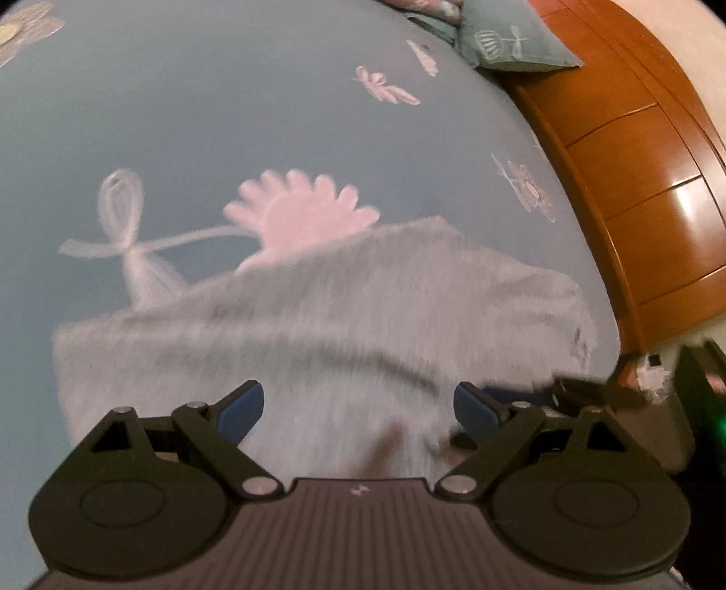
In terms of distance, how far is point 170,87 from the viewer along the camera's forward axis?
20.0 centimetres

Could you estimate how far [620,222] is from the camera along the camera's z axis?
0.708 metres

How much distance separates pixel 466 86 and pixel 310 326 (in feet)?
2.424

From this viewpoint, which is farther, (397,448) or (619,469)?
(397,448)

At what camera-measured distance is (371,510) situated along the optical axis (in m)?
0.054

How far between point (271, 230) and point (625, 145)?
1009 mm

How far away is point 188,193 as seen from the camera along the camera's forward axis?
189 mm

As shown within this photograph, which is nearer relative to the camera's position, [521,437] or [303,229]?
[521,437]

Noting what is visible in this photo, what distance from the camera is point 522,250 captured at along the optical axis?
1.478 feet

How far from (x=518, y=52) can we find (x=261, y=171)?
3.136 ft

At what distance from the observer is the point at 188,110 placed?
0.672 feet

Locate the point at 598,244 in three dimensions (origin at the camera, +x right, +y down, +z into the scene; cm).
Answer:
(64.8, -17.3, 75.0)

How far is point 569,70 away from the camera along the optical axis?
717 millimetres

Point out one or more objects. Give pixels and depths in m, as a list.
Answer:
- pillow [512, 41]: 0.677 m
- blue bedsheet [204, 113]: 0.213 m
- pale grey garment [363, 309]: 0.215 m

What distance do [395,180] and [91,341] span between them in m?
0.292

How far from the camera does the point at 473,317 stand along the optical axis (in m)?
0.310

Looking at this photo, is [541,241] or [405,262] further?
[541,241]

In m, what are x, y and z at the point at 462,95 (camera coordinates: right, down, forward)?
(0.208, -0.439, 0.578)
